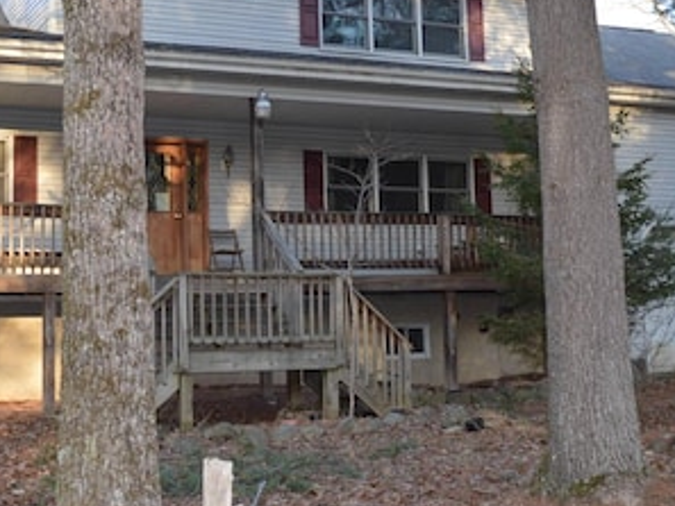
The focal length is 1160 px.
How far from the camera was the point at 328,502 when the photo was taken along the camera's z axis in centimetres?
836

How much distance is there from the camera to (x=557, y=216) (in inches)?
306

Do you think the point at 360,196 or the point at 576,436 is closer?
the point at 576,436

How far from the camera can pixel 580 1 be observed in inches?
312

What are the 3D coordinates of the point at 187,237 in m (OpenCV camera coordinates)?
(-2.06, -0.22, 15.88)

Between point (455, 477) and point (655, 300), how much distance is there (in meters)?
6.95

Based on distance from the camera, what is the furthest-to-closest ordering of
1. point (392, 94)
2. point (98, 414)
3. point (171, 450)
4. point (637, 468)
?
point (392, 94) > point (171, 450) > point (637, 468) > point (98, 414)

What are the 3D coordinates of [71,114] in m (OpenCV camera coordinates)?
(-1.20, -0.63, 5.15)

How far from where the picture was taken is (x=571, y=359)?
767 centimetres

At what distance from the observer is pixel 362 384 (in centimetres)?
1289

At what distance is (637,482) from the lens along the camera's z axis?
7509 millimetres

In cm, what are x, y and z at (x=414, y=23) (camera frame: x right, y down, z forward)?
(118, -354, 1797)

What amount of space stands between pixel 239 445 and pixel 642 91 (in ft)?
33.0

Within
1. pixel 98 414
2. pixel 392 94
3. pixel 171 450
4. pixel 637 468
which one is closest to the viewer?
pixel 98 414

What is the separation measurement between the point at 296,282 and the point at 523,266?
8.89 feet

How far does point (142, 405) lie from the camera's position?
509 cm

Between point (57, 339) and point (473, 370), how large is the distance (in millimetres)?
6380

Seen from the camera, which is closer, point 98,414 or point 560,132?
point 98,414

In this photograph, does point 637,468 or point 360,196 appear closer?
point 637,468

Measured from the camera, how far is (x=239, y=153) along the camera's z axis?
16.4m

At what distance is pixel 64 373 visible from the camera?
510 cm

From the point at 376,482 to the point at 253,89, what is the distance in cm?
651

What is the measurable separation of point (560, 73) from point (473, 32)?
1080 centimetres
